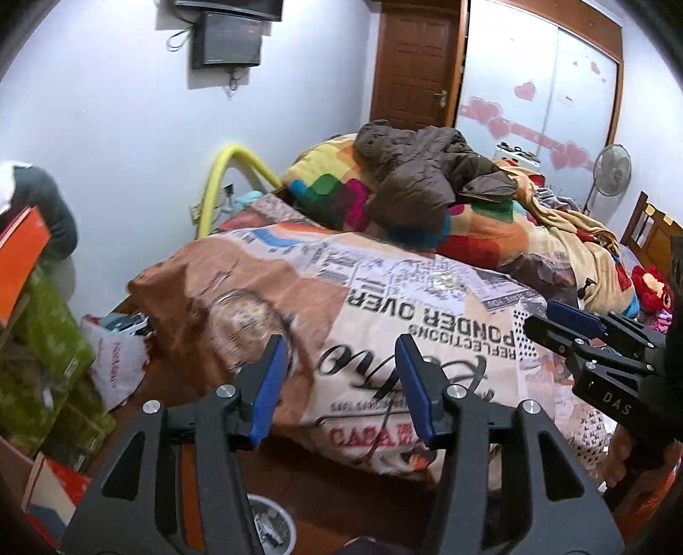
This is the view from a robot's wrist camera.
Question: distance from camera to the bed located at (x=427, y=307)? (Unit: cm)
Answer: 46.1

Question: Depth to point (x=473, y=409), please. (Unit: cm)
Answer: 6.4

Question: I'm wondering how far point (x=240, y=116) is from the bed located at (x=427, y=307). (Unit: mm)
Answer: 1356

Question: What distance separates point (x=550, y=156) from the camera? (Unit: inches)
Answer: 59.8

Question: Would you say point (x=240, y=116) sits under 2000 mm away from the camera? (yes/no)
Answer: yes

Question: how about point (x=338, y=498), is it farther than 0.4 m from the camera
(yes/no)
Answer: yes

